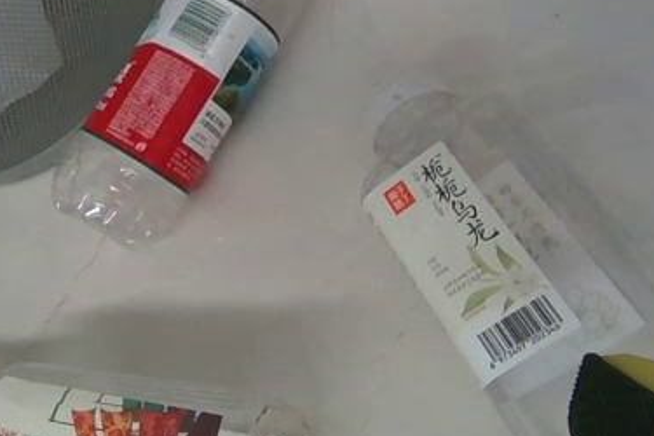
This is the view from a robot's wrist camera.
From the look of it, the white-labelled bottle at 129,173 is 31.6 cm from the camera.
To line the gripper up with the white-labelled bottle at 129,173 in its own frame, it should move 4.9 cm left and 8.4 cm down.
